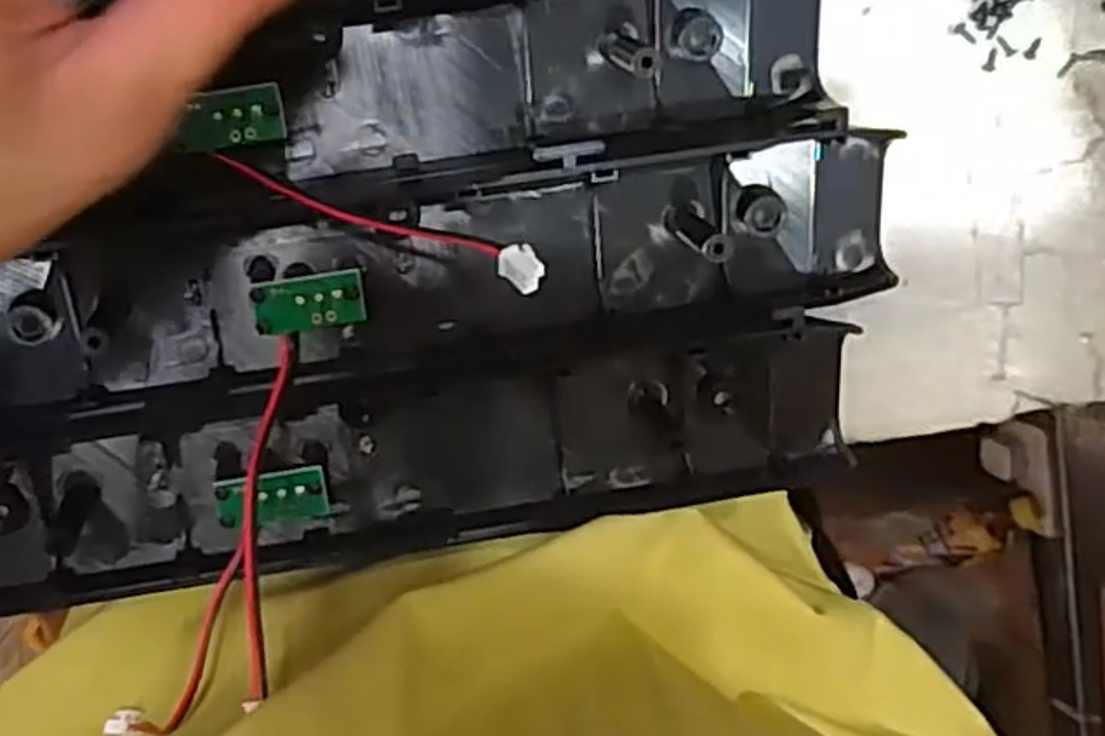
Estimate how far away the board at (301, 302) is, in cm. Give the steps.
Opposite edges: (252, 311), (364, 296)
Real size ~ 3.1 cm
Apparent size = sqrt((364 - 252)**2 + (311 - 296)**2) = 113 px
Focal length ~ 970 px
Depth = focal length * real size / apparent size = 970 * 3.1 / 113 = 26.6 cm
